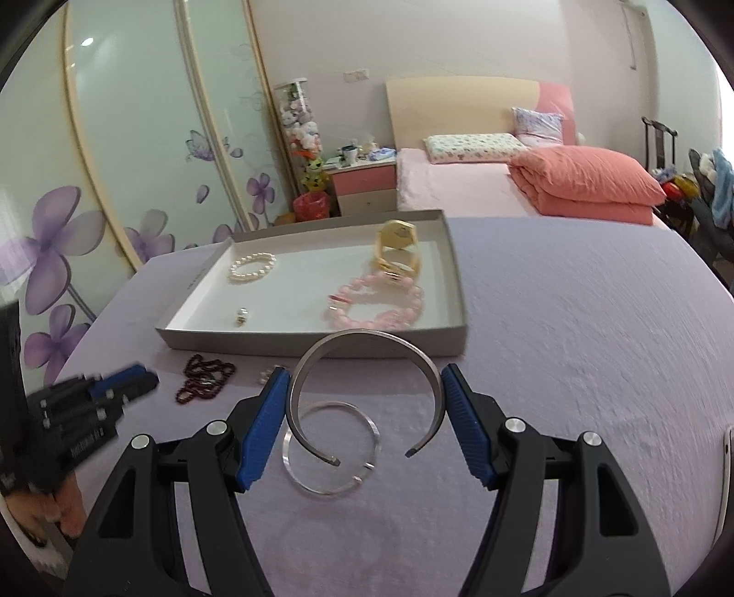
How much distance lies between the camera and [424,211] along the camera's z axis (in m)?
0.352

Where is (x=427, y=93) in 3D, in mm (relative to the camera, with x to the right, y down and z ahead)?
(438, -1468, 1609)

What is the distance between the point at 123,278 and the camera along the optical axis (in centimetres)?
72.4

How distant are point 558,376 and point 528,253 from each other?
17.6cm

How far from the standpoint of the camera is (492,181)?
1.256 metres

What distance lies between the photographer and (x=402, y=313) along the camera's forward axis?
0.822 ft

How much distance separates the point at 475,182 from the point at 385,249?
1.184 meters

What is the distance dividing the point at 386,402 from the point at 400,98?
2122 millimetres

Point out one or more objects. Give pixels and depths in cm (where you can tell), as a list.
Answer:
- tray (298, 306): 29.9 cm
- pink bead bracelet (381, 306)
- open silver cuff bangle (367, 340)
- orange quilt (592, 182): 77.4 cm
- dark red bead strand (204, 374)
- pearl bracelet (253, 267)

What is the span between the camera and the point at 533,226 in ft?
1.132

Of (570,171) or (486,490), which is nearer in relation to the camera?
(486,490)

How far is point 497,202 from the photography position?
107.8 cm

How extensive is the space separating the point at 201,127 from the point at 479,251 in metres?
1.543

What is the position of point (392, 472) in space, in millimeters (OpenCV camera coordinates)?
(16, 111, 156)

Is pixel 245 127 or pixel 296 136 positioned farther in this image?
pixel 296 136

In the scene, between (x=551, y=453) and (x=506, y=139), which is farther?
(x=506, y=139)

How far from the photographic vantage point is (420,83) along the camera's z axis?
157.1cm

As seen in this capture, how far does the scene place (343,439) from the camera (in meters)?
0.180
